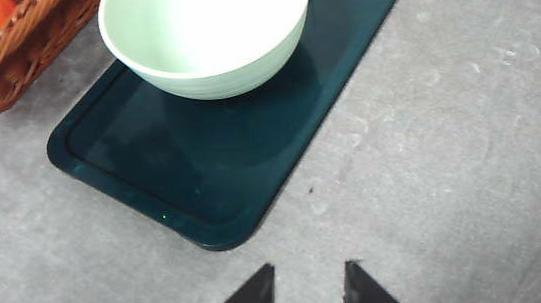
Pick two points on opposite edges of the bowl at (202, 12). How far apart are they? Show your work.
True span ≈ 12.7 cm
Edges: (98, 14), (306, 14)
Span in the image = 306 - 98 = 208 px
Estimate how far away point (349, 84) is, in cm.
31.9
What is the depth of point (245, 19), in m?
0.334
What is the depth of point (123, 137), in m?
0.312
